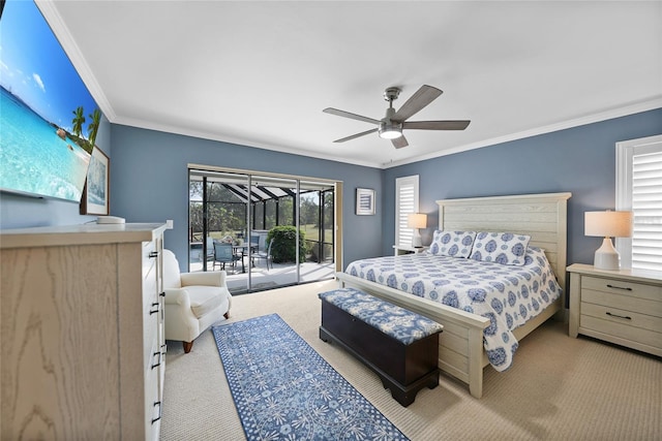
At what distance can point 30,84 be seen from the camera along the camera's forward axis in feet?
4.12

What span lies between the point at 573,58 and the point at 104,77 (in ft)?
12.7

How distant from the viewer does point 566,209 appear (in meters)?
3.18

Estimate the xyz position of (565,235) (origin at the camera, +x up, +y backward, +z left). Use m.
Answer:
(-0.19, -3.16, -2.94)

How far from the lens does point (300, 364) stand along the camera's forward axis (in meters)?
2.24

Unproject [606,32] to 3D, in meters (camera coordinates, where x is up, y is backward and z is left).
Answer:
(1.26, -1.68, -1.84)

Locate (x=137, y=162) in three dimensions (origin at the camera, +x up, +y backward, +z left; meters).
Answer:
(0.75, -3.26, 2.51)

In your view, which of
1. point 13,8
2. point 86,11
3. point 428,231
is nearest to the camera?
point 13,8

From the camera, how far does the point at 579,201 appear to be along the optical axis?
3123 millimetres

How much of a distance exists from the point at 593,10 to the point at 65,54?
133 inches

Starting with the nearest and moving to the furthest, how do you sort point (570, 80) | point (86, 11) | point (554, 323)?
point (86, 11) → point (570, 80) → point (554, 323)

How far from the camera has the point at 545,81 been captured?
2266 millimetres

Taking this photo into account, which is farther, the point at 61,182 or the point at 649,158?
the point at 649,158

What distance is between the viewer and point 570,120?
3.14 metres

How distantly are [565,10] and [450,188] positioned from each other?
3190 millimetres

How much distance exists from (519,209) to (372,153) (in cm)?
250

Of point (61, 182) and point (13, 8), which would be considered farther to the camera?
point (61, 182)

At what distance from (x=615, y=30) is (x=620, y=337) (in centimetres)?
271

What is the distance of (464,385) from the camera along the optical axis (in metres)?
1.97

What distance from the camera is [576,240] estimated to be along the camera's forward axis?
314cm

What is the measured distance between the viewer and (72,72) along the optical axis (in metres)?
1.76

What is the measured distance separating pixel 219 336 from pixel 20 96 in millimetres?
2408
